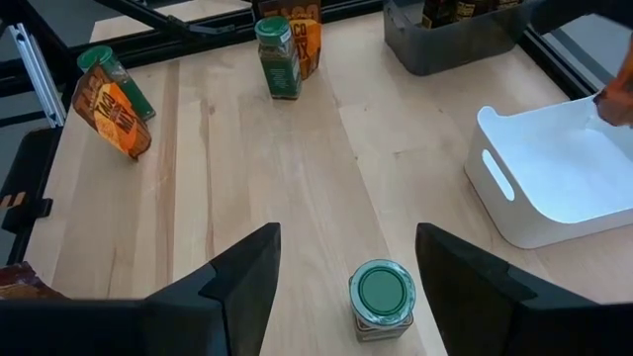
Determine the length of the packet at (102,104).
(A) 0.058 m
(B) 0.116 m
B
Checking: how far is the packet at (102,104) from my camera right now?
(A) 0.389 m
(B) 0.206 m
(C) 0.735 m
A
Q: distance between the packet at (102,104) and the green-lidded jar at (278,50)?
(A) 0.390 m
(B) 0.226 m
B
